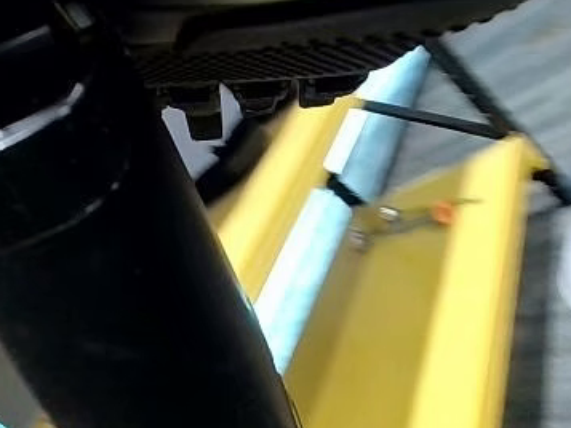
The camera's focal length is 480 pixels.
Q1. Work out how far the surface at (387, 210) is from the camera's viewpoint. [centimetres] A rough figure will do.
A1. 113 cm

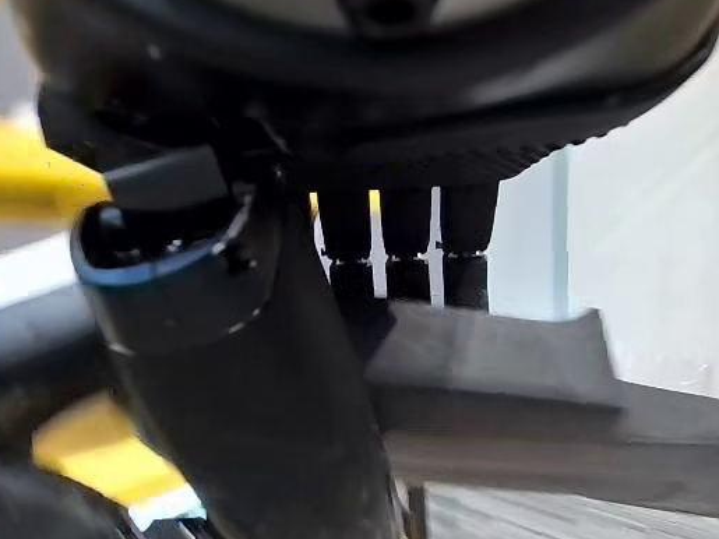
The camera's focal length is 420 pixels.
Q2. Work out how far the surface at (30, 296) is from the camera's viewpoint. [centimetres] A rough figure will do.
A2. 14 cm

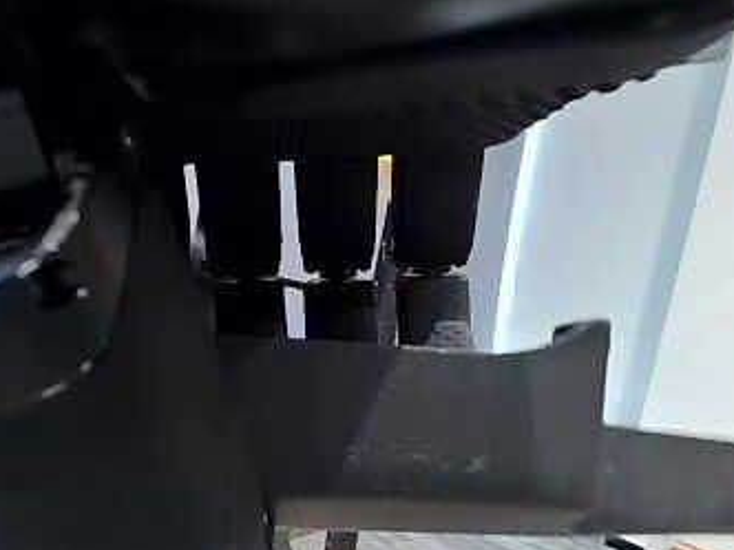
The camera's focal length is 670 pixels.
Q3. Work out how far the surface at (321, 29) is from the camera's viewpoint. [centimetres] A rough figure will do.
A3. 6 cm

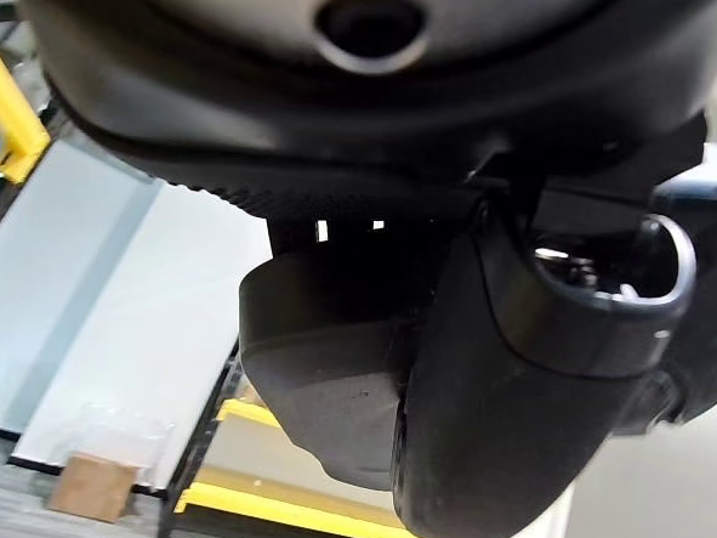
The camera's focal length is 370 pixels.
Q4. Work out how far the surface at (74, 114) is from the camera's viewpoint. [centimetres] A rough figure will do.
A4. 6 cm

